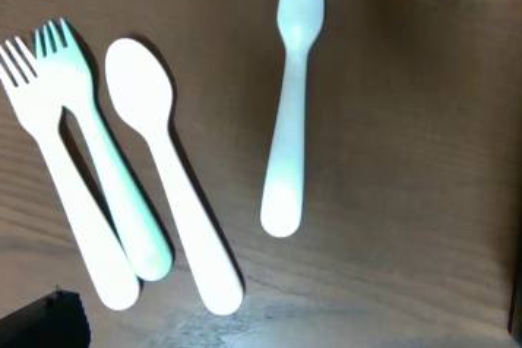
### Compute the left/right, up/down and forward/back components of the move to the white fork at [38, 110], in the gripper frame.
left 5.7 inches; down 0.9 inches; forward 6.9 inches

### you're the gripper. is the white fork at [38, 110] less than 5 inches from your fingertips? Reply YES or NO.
NO

